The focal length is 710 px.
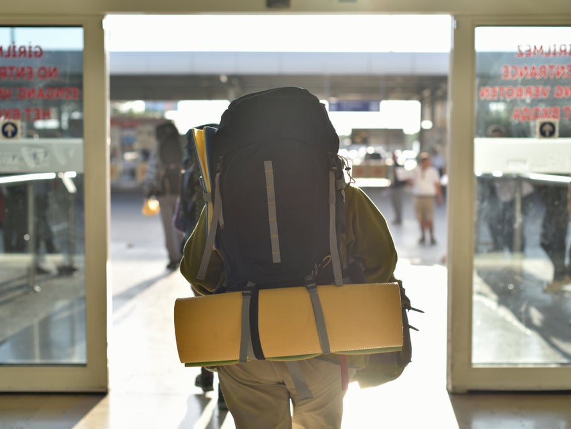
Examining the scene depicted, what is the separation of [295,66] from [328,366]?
633 inches

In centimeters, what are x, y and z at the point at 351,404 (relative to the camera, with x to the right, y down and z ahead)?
(42, 121, 455)

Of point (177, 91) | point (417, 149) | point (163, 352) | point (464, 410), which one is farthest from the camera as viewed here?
point (417, 149)

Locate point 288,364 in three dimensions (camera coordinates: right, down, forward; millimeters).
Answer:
(10, 475, 2268)

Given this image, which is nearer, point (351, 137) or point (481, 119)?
point (481, 119)

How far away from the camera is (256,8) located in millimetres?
4353

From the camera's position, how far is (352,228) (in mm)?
2344

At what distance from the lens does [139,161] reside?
29.5 meters

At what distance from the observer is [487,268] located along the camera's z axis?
4.75m

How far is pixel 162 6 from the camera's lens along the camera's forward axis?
14.4 feet

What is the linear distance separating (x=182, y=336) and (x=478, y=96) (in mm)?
3018

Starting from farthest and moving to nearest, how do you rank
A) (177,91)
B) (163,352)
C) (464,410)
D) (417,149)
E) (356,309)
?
(417,149), (177,91), (163,352), (464,410), (356,309)

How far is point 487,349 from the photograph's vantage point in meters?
4.74

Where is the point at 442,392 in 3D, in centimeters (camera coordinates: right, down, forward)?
(104, 117, 474)

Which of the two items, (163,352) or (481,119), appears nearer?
(481,119)

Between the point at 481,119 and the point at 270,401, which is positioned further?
the point at 481,119

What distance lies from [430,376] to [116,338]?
2.79m

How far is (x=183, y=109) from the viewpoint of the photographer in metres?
29.0

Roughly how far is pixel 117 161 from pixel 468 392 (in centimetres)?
2696

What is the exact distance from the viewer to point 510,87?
181 inches

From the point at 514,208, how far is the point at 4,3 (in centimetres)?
353

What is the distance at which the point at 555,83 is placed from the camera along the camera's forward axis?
461cm

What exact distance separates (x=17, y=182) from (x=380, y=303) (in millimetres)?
3245
